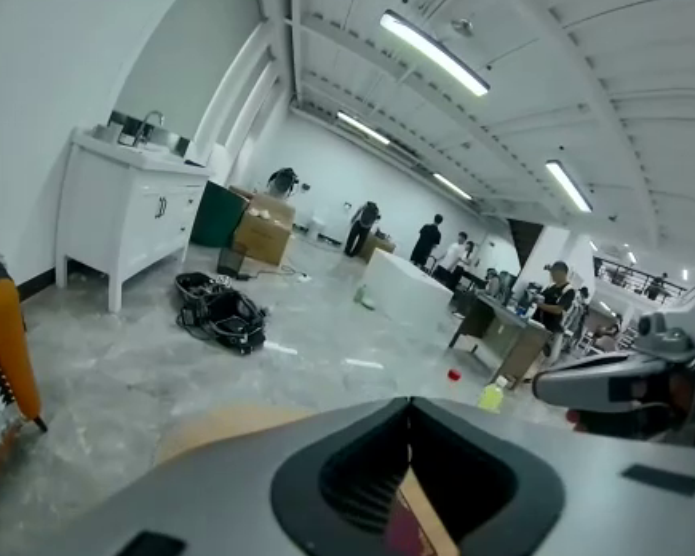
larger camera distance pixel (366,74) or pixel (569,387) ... pixel (366,74)
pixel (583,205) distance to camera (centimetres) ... 228
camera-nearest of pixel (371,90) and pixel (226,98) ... pixel (226,98)
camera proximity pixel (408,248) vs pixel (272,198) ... pixel (272,198)
